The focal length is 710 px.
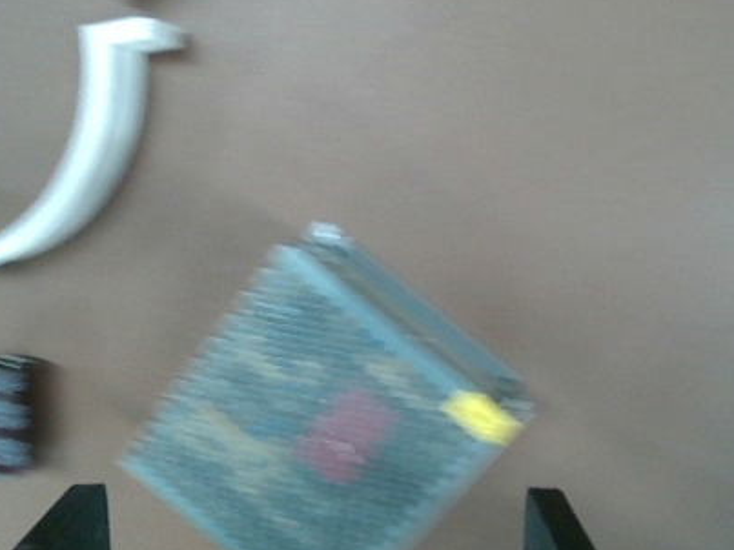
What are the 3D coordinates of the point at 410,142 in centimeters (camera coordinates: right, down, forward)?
(1.7, -5.0, 26.8)

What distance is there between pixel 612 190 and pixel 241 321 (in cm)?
14.4

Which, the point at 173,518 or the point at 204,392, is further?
the point at 173,518

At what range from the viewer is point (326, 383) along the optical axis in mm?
253

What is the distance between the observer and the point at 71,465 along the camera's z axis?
12.44 inches

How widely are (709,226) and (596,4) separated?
90mm

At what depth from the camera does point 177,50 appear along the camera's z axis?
0.907 ft

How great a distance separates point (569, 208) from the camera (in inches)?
10.33

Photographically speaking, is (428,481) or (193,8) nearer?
(428,481)

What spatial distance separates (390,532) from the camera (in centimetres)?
25.5

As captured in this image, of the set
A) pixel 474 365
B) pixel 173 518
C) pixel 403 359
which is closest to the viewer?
pixel 403 359

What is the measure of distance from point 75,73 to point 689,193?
0.244 metres

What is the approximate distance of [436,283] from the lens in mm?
275

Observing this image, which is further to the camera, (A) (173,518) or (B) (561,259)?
(A) (173,518)

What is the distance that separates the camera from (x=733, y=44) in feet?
0.801

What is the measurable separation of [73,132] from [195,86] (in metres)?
0.057

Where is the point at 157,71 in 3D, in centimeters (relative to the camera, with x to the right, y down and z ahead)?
(-8.4, -8.1, 27.9)

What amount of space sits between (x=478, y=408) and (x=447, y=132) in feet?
0.336

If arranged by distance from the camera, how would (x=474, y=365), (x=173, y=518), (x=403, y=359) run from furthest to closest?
(x=173, y=518) > (x=474, y=365) > (x=403, y=359)

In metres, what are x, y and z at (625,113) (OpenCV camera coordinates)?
(0.093, -0.058, 0.254)

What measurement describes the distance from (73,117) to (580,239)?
20.9 cm

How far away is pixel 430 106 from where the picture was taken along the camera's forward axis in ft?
0.868

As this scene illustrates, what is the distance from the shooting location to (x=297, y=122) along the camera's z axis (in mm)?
274
